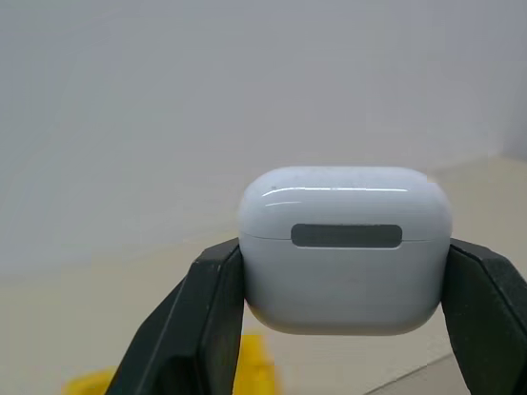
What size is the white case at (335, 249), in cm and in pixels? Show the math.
True size ~ 4.8 cm
Endpoints: (242, 249), (447, 251)
Size in pixels = sqrt((447 - 242)**2 + (251 - 249)**2) = 205 px
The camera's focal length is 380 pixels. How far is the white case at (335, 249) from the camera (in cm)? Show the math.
Distance from the camera = focal length * true size / size in pixels = 380 * 4.8 / 205 = 8.9 cm
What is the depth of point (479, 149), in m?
0.81
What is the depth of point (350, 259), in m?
0.09
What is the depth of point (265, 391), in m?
0.24
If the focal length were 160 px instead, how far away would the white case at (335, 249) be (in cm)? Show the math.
Distance from the camera = focal length * true size / size in pixels = 160 * 4.8 / 205 = 3.7 cm
